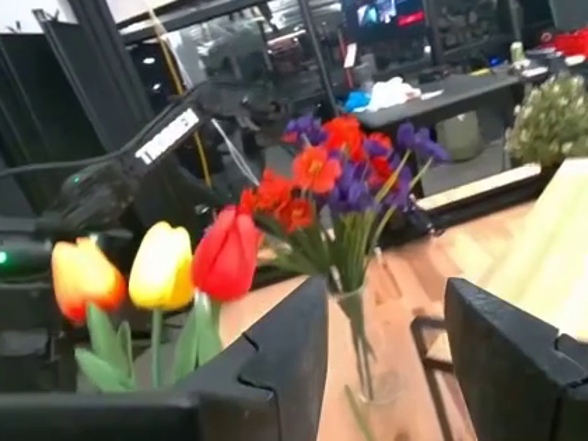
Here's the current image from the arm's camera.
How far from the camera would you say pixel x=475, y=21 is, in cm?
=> 330.6
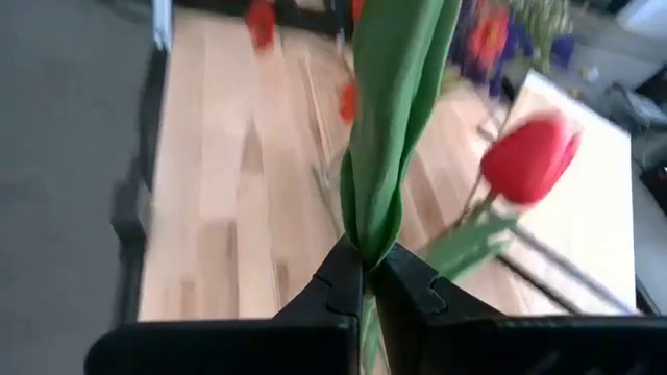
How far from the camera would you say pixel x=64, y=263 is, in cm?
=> 33.4
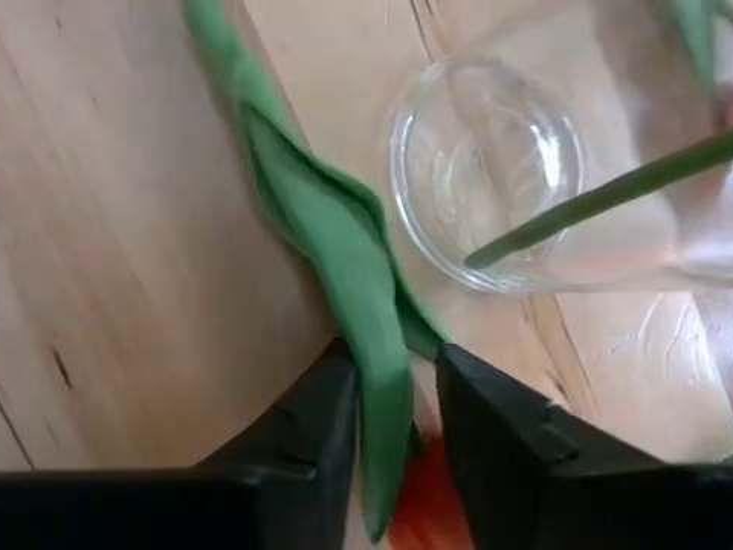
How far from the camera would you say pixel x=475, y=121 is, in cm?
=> 12.1
